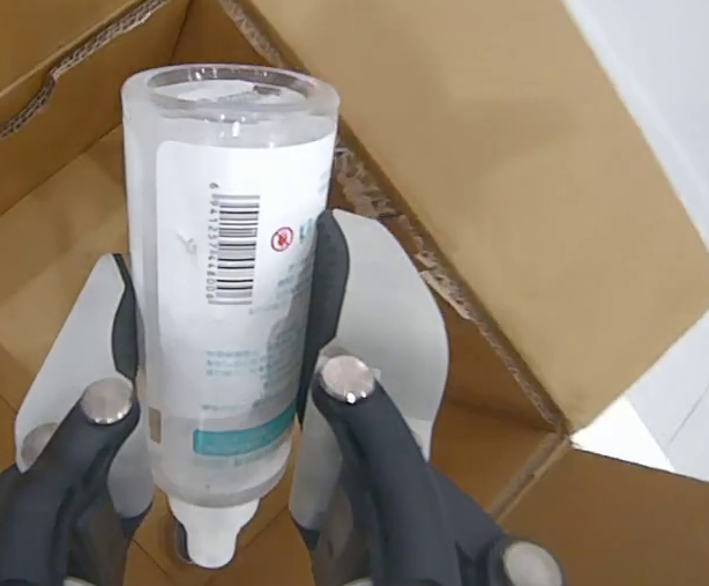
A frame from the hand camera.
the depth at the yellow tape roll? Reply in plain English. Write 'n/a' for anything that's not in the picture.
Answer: n/a
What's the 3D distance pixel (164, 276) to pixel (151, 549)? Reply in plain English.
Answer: I get 34.2 centimeters.
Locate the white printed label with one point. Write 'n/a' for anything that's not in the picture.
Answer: (223, 225)
